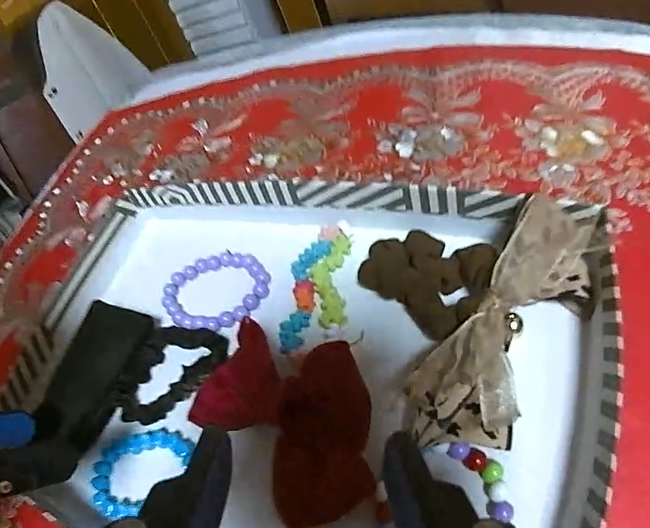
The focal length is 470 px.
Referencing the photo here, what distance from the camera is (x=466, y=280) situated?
0.22 m

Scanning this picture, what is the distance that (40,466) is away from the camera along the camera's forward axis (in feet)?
0.48

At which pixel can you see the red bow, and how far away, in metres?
(317, 434), 0.188 metres

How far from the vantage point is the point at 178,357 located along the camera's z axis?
0.26 m

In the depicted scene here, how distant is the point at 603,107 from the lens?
1.025ft

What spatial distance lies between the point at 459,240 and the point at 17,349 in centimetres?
34.6

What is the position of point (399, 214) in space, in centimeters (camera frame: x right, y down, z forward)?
(4.3, -2.9, 26.5)

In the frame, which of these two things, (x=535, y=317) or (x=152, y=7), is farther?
(x=152, y=7)

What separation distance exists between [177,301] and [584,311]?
0.790 feet

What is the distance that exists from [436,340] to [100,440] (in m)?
0.20

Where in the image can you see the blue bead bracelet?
(130, 476)

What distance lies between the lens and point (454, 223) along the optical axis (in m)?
0.25

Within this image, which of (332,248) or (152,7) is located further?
(152,7)

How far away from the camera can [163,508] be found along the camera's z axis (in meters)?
0.08

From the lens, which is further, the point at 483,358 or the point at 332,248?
the point at 332,248

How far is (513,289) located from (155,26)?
1.18 metres

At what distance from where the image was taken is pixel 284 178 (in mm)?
348

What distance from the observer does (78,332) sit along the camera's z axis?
0.26 metres

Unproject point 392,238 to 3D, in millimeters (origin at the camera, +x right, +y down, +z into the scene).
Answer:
(40, -16, 273)
